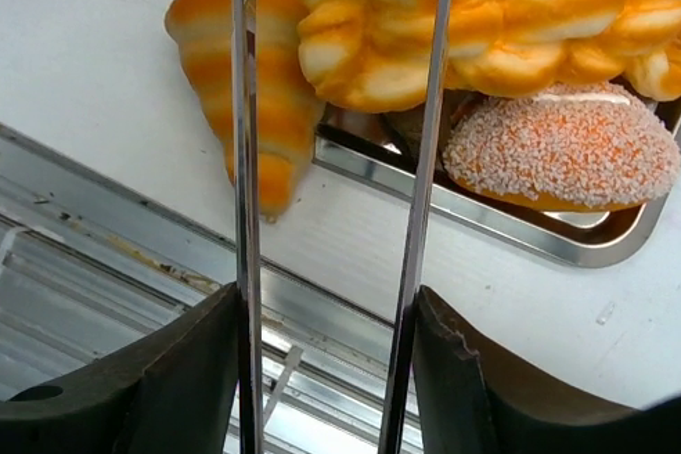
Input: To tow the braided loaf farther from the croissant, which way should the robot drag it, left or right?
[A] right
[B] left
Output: [A]
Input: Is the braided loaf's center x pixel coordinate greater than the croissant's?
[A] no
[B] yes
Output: [B]
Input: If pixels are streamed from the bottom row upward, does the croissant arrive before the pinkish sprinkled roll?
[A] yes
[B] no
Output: [B]
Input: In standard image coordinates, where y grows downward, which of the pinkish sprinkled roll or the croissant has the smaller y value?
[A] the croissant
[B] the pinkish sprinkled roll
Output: [A]
